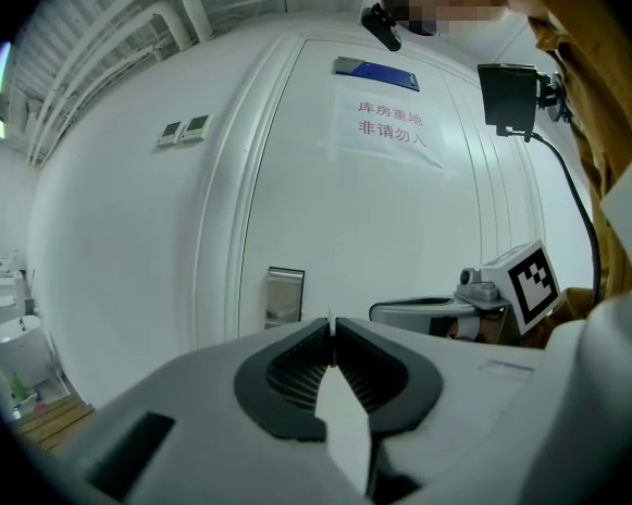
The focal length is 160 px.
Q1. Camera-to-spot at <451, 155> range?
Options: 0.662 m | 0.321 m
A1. 0.321 m

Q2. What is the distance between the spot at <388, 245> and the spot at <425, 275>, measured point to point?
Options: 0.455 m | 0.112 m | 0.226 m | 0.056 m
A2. 0.112 m

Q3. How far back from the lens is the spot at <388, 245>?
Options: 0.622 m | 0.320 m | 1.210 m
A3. 0.320 m

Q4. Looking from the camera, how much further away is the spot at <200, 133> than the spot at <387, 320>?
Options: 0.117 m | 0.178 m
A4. 0.178 m

